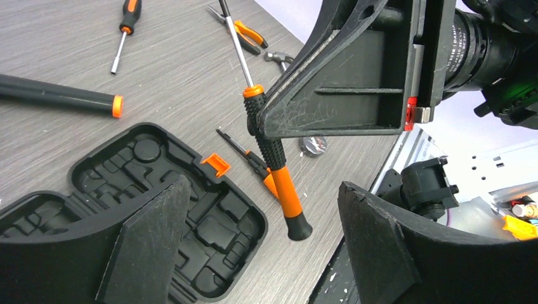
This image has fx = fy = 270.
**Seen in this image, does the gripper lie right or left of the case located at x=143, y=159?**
right

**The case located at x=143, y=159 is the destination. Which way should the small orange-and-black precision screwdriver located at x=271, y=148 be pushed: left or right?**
left

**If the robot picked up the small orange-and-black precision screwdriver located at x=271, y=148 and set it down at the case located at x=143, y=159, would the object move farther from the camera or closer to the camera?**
farther

